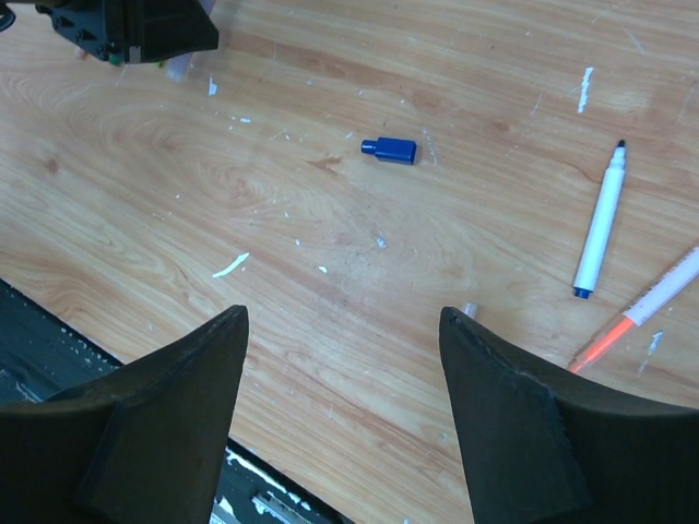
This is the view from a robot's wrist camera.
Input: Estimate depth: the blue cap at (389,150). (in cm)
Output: 26.1 centimetres
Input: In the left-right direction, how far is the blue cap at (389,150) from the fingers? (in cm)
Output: right 3.3 centimetres
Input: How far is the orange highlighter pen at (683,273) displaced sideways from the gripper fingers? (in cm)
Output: right 17.5 centimetres
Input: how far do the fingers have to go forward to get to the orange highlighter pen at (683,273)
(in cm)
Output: 5.0 centimetres
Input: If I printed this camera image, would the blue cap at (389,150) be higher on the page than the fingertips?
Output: yes
